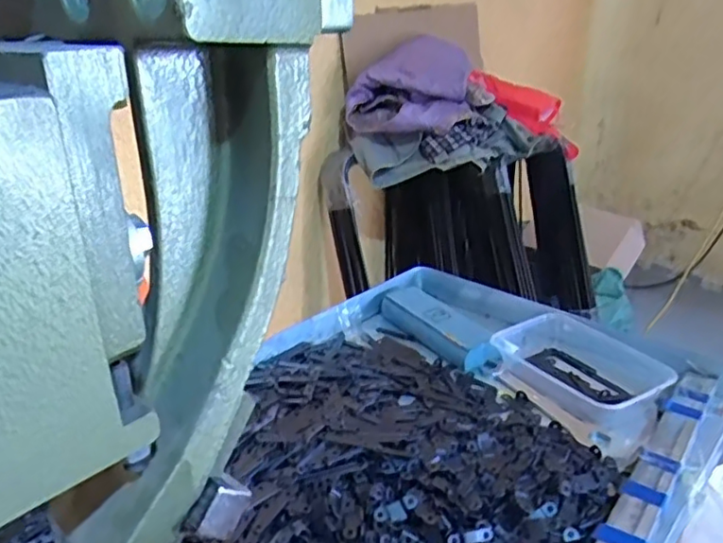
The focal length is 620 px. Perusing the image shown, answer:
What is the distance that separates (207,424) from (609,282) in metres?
1.813

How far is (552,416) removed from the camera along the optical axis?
23.35 inches

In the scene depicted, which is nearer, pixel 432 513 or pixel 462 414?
pixel 432 513

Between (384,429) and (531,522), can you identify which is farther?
(384,429)

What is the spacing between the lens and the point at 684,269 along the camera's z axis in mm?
2608

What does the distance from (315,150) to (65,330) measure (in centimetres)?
152.3

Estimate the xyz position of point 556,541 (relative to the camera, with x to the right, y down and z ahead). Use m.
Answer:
(0.141, 0.195, 0.449)

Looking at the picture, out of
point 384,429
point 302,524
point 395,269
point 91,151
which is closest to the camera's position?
point 91,151

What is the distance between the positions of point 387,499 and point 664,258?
2.490 m

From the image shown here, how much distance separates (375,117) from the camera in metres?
1.547

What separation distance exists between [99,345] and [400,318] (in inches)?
22.77

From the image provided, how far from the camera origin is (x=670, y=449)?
1.717ft

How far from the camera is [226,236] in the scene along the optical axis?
0.248 m

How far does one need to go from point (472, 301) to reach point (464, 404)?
0.221 m

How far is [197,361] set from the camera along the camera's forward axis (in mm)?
245

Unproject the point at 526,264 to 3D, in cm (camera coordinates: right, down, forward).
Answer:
(43.8, -1.9, 164.7)

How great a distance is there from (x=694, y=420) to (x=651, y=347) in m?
1.811

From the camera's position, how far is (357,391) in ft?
1.988

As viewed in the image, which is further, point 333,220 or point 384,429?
point 333,220

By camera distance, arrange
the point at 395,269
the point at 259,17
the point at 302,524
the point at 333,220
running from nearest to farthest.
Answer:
the point at 259,17 → the point at 302,524 → the point at 333,220 → the point at 395,269

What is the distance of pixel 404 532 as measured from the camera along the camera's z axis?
441mm

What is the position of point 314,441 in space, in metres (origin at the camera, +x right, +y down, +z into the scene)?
(-0.040, 0.144, 0.528)

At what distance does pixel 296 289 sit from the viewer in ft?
5.623
